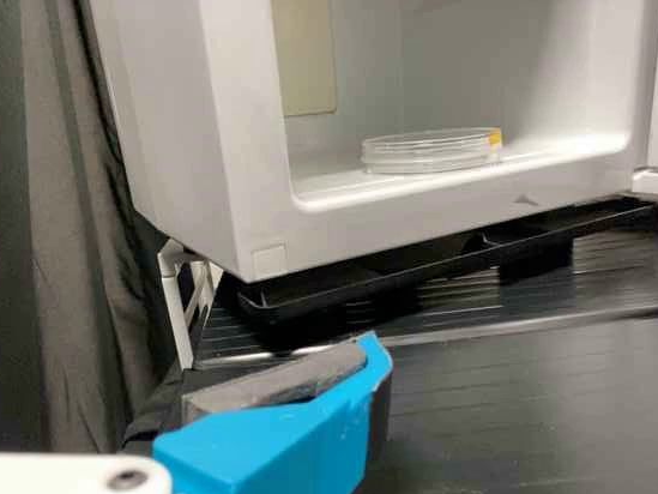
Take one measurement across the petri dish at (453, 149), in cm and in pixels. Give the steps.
Physical size ~ 8.8 cm
Opposite edges: (362, 159), (501, 143)
Size in pixels = sqrt((501 - 362)**2 + (159 - 143)**2) = 140 px
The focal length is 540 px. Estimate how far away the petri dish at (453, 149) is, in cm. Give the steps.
Depth = focal length * physical size / size in pixels = 540 * 8.8 / 140 = 33.9 cm
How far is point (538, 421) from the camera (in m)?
0.203
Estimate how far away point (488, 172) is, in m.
0.332
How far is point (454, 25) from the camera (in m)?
0.510
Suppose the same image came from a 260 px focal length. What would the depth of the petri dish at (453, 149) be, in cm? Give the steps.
Depth = focal length * physical size / size in pixels = 260 * 8.8 / 140 = 16.3 cm
